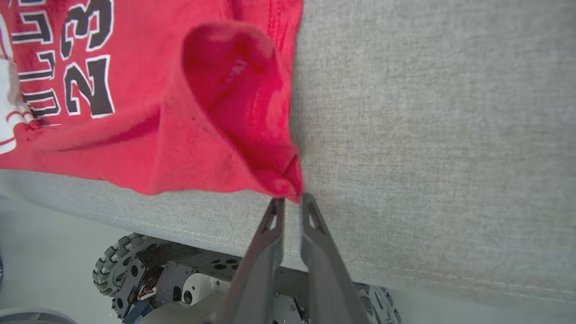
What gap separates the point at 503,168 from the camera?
0.080 metres
